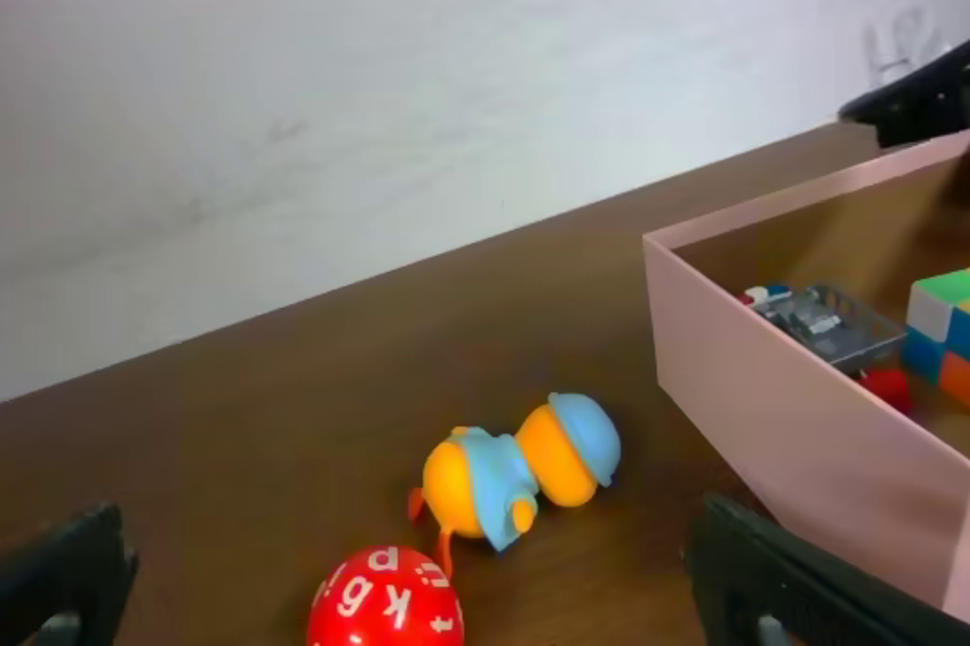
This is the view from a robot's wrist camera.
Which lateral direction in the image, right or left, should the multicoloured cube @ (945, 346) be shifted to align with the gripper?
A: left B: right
A

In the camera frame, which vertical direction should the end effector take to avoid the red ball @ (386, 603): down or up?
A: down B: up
B

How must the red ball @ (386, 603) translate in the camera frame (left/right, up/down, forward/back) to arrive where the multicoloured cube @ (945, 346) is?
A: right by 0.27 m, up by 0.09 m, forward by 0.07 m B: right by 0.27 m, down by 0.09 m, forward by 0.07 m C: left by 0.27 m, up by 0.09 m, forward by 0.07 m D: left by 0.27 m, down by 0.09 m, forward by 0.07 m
A

